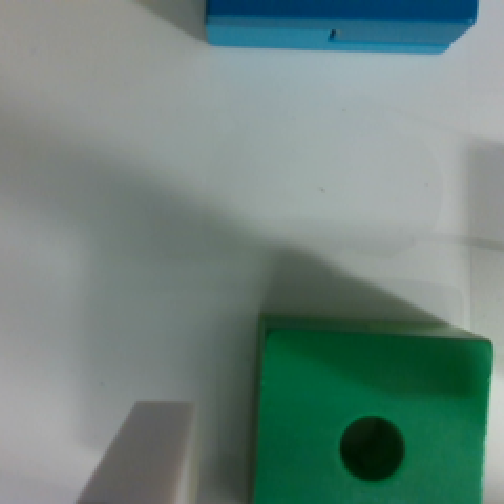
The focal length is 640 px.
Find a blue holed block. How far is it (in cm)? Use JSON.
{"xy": [332, 26], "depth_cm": 17.3}
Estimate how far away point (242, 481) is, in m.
0.20
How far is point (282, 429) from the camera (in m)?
0.17
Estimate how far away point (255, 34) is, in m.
0.18
